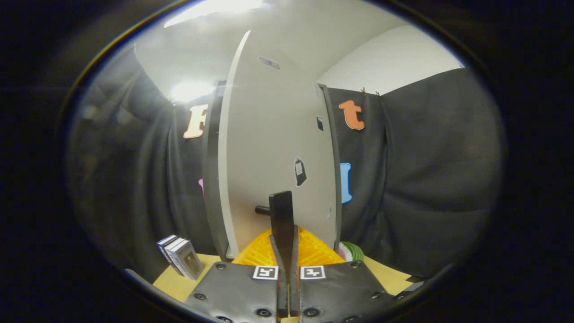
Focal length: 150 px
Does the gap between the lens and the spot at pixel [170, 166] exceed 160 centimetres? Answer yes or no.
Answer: no
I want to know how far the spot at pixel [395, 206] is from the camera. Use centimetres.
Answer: 86.0 centimetres
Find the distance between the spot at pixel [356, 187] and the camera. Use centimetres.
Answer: 96.5 centimetres
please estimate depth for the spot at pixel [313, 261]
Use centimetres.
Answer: 8.1 centimetres
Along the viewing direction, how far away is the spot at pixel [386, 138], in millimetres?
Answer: 982 millimetres
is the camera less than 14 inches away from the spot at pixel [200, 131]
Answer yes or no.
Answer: no
